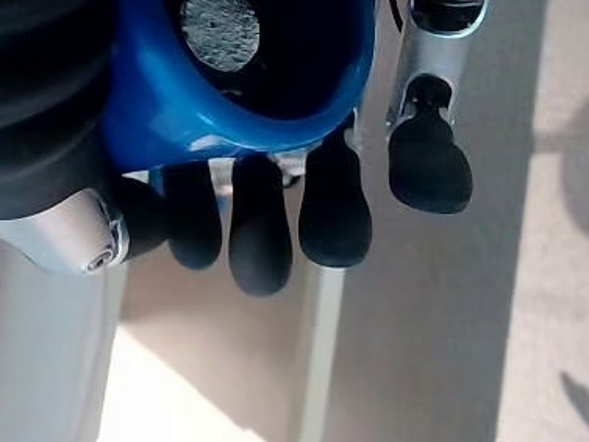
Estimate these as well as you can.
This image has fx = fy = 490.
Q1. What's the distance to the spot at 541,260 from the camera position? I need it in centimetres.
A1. 42.0 centimetres

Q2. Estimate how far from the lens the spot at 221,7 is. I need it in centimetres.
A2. 7.7 centimetres

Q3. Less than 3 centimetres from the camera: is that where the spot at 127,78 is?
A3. no

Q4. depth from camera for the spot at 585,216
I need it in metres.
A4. 0.402 metres

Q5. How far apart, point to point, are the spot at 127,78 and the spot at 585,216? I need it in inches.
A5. 16.8 inches

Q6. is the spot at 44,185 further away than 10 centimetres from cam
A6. no

